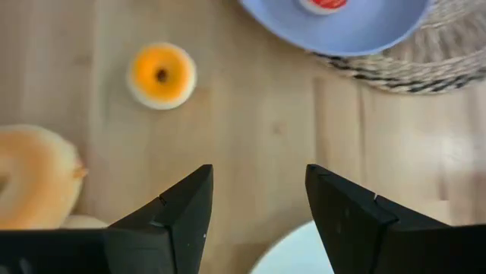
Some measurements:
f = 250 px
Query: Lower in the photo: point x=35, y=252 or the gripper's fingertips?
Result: In the photo, point x=35, y=252 appears lower than the gripper's fingertips.
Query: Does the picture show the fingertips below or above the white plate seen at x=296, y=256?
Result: In the picture, the fingertips are above the white plate seen at x=296, y=256.
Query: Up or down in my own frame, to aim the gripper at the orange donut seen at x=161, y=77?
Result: The gripper should go up.
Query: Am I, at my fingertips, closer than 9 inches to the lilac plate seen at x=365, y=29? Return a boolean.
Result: True
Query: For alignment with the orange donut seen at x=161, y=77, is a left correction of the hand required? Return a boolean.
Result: True
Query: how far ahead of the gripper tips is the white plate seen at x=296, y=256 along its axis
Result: 2.0 inches forward.
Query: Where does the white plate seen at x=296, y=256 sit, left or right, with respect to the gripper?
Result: Right, no doubt.
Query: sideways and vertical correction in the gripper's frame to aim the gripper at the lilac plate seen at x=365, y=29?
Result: Move the gripper 3.7 inches right and 2.7 inches up.
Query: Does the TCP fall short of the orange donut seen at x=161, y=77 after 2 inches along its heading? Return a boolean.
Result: True
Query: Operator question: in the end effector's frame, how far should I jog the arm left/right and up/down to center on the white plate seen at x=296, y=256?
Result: To center the white plate seen at x=296, y=256 on the tool axis, the gripper moves 1.3 inches right and 3.9 inches down.
